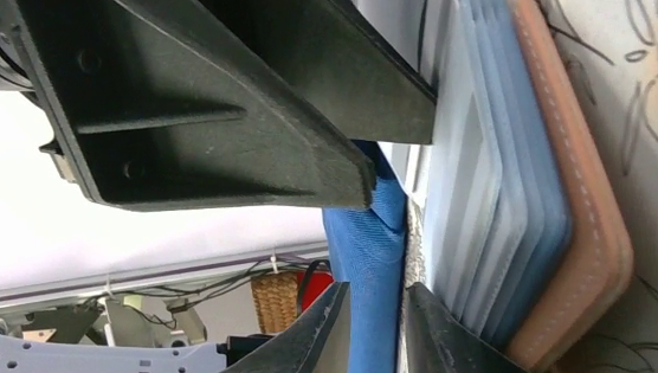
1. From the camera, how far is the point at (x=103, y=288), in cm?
82.4 cm
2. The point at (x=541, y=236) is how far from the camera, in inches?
3.0 in
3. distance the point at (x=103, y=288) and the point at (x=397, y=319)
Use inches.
25.8 in
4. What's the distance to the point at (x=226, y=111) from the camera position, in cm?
12.7 cm
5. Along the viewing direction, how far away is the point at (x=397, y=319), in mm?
306 mm
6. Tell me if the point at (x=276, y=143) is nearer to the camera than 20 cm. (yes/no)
Yes
